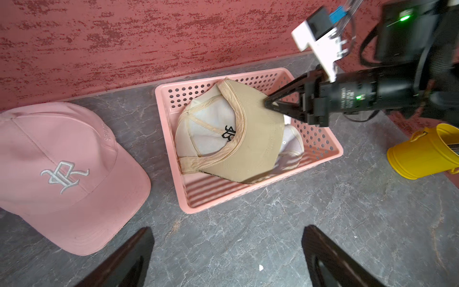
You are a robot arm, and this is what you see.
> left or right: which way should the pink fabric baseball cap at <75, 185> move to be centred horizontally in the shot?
Right
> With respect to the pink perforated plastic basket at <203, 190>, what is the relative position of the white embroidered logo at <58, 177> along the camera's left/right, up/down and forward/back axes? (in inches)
Left 7.7 inches; up 1.8 inches; back 4.0 inches
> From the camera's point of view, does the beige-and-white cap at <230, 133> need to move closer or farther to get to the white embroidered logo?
Closer
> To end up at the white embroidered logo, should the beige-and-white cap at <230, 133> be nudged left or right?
Left
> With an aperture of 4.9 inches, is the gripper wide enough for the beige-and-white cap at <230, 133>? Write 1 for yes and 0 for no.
0
